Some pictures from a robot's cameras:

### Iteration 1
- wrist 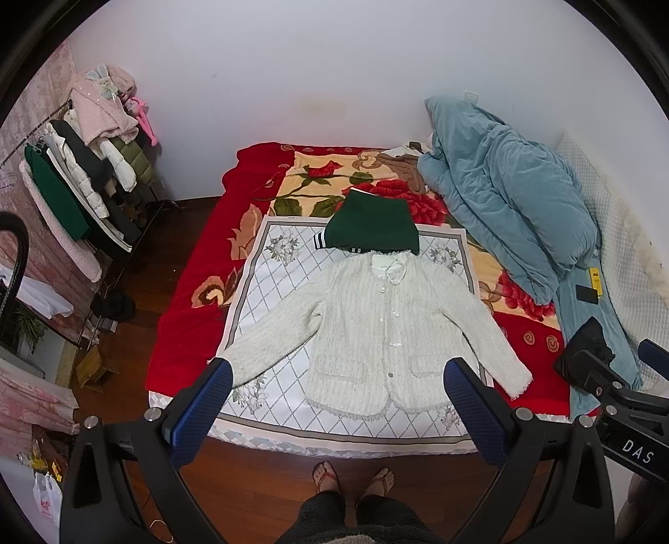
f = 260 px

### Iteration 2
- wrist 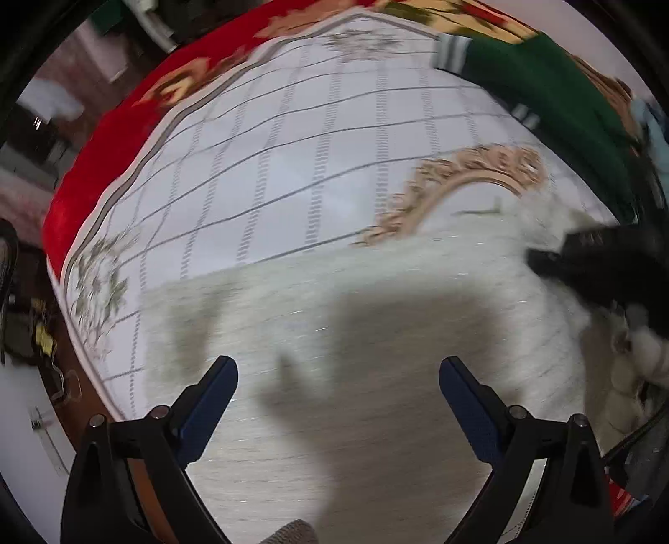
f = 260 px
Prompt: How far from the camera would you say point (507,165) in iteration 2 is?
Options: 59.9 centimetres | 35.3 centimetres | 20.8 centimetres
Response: 20.8 centimetres


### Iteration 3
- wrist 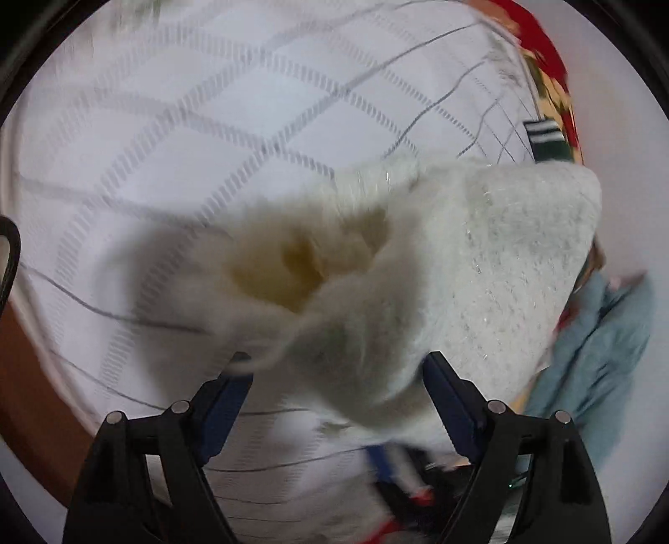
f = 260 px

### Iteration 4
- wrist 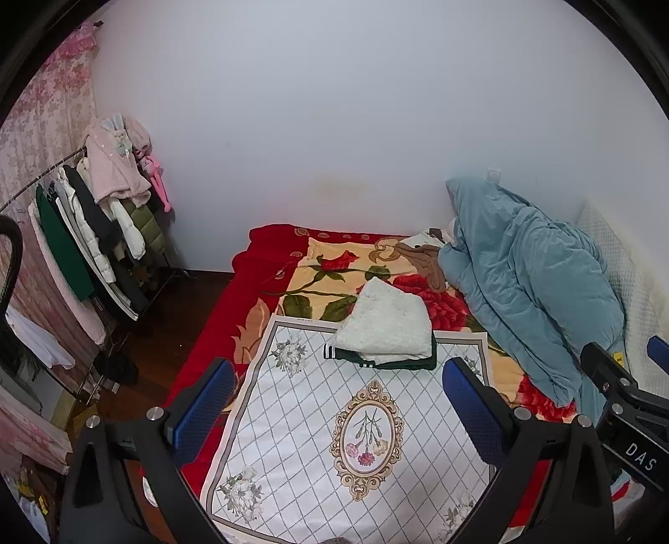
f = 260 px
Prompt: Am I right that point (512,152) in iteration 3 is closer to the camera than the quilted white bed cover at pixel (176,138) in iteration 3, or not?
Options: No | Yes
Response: No

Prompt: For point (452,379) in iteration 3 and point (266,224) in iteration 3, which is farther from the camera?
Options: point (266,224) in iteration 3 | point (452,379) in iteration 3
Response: point (266,224) in iteration 3

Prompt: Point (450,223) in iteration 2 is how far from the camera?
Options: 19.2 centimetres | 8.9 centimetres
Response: 19.2 centimetres

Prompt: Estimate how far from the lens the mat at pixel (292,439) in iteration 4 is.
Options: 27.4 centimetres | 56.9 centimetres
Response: 56.9 centimetres

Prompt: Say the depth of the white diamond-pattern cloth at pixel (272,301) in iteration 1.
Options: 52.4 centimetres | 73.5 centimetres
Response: 73.5 centimetres

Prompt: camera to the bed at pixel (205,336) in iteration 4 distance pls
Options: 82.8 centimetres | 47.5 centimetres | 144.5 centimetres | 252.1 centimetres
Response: 82.8 centimetres

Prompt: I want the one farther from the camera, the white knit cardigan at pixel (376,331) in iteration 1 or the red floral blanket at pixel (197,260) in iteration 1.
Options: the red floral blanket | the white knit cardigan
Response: the red floral blanket

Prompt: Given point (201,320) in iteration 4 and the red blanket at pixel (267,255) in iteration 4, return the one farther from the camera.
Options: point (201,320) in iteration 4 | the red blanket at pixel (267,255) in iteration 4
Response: point (201,320) in iteration 4

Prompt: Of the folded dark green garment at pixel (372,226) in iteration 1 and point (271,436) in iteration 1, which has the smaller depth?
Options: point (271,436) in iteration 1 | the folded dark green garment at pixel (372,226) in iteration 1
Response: point (271,436) in iteration 1

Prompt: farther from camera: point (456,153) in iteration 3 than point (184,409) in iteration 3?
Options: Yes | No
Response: Yes

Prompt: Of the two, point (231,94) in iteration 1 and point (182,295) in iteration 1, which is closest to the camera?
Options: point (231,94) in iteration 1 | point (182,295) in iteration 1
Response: point (182,295) in iteration 1

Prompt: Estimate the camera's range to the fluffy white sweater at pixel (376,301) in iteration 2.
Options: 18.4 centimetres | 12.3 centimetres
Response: 18.4 centimetres

